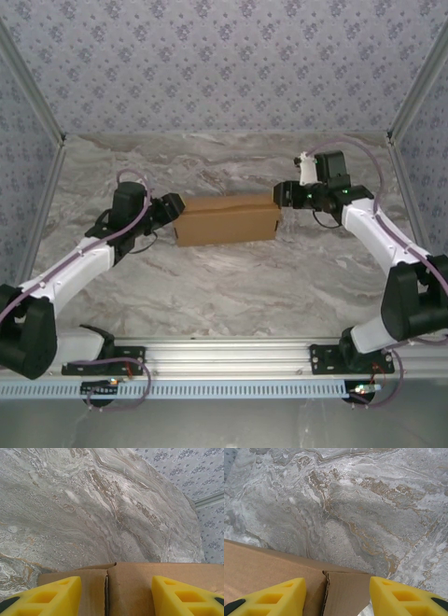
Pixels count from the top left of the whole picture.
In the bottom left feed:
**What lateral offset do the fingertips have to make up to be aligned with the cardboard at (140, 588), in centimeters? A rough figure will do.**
Right by 2 cm

